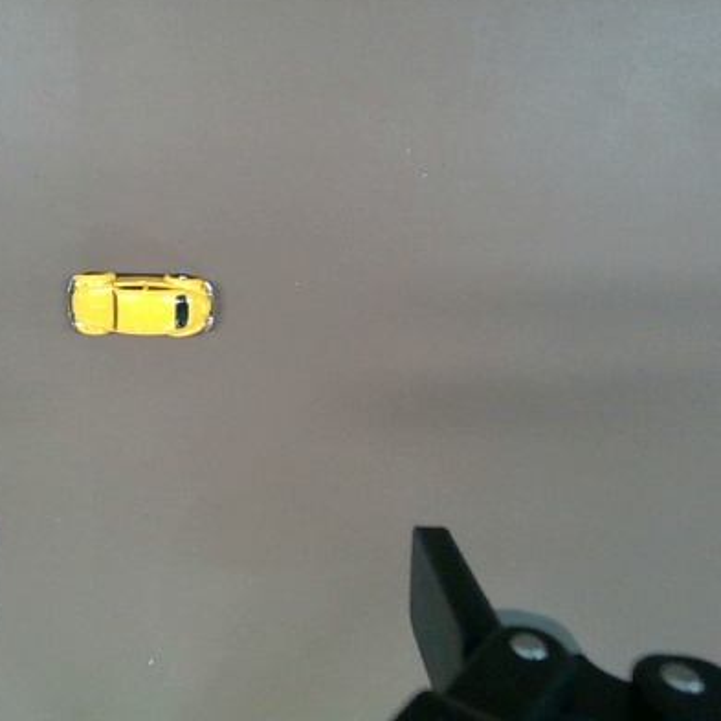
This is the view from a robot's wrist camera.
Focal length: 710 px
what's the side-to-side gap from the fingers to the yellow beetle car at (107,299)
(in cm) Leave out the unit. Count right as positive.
-9.6
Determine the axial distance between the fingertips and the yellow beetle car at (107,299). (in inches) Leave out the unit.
14.5
